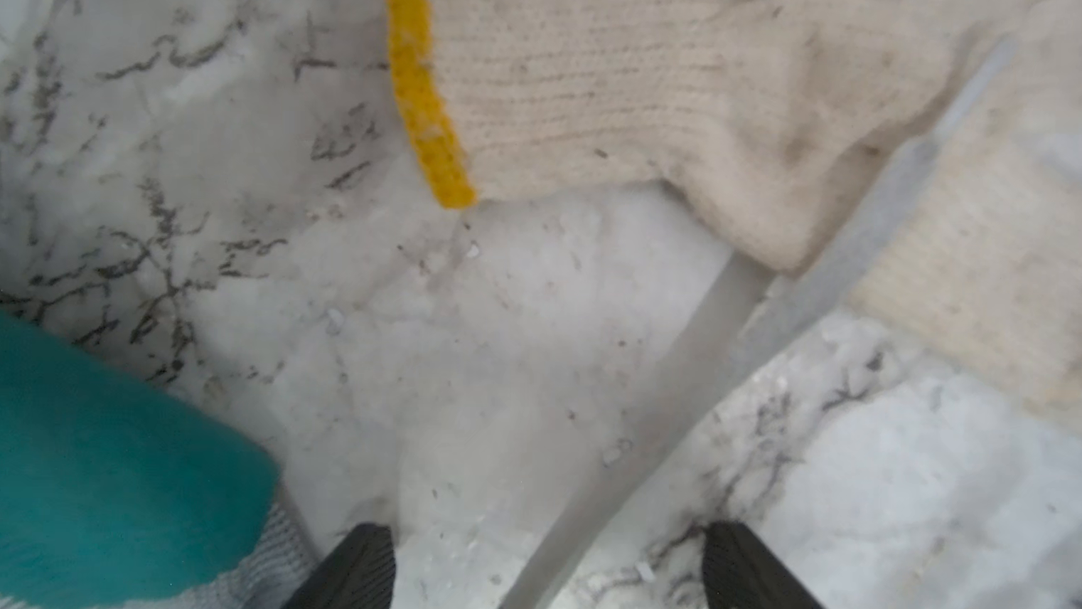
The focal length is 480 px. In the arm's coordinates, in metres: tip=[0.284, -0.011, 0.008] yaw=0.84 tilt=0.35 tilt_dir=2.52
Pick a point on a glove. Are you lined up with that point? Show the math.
Glove: pixel (18, 452)
Spot straight below the gripper: (539, 544)
Offset right in the picture ~ -0.081 m
Offset up in the picture ~ 0.028 m
Picture right, in the arm's axes = (cos(yaw), sin(yaw)) = (cos(0.84), sin(0.84)) = (0.667, 0.745)
Picture up, in the arm's axes = (-sin(yaw), cos(yaw)) = (-0.745, 0.667)
Move = offset right * picture right + offset up * picture up = -0.081 * (0.667, 0.745) + 0.028 * (-0.745, 0.667) = (-0.075, -0.042) m
Target = tip + move = (0.284, -0.011) + (-0.075, -0.042) = (0.209, -0.053) m
Length of the move = sqrt((-0.075)**2 + (-0.042)**2) = 0.086 m
Lined up (within 0.02 m)? 0.086 >= 0.02, so no
